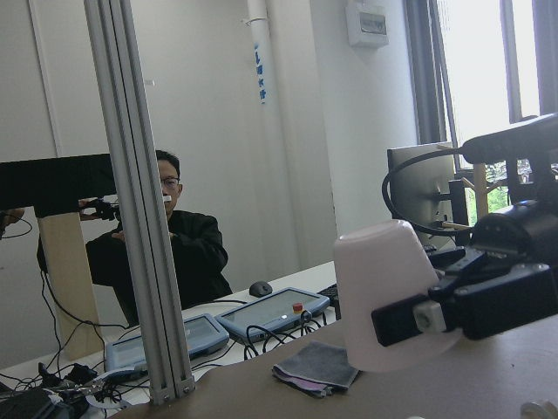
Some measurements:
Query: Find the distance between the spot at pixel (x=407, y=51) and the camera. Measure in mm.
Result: 2985 mm
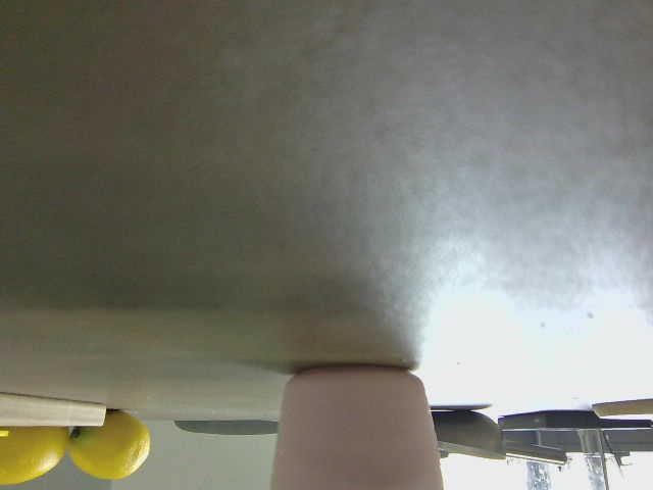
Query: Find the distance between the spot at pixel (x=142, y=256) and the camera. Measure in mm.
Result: 68 mm
